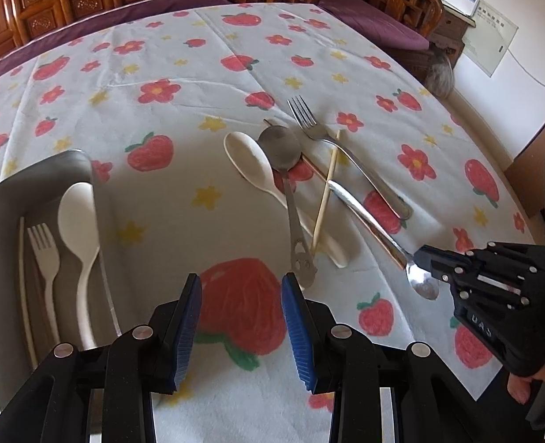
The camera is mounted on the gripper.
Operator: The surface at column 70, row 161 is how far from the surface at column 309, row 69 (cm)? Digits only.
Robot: 34.2
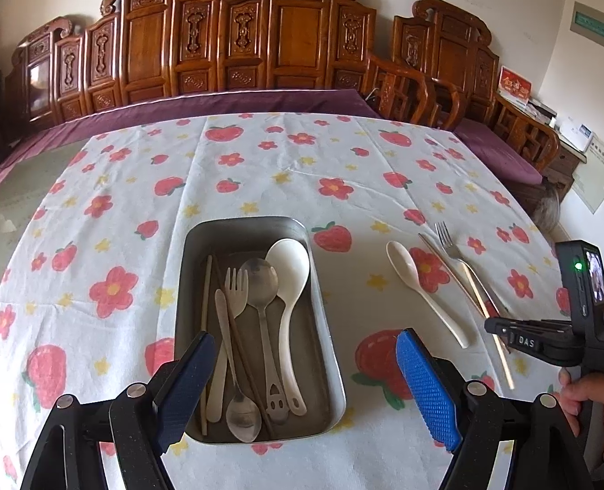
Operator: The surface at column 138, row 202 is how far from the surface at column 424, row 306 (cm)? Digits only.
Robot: 42.5
